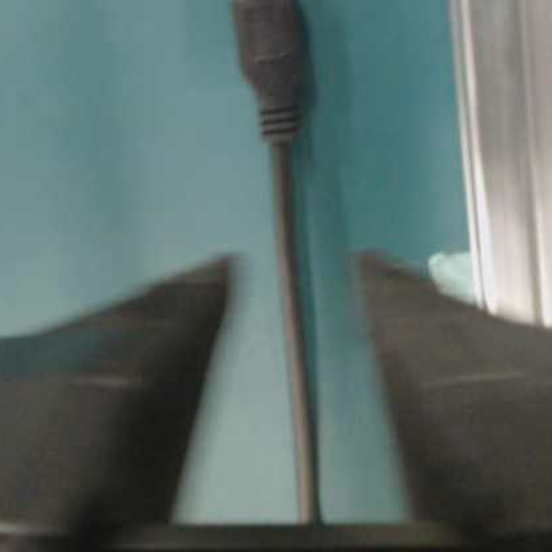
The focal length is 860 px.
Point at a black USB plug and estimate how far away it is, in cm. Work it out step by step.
Pixel: (267, 21)
Opposite edges: (238, 44), (300, 35)
Size in pixels = √((300 - 238)² + (44 - 35)²) = 63 px
True size ≈ 1.5 cm
Depth = focal length × true size / size in pixels = 860 × 1.5 / 63 = 20.5 cm
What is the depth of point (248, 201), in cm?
22.5
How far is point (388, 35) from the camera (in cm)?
21.2
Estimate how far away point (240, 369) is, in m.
0.24
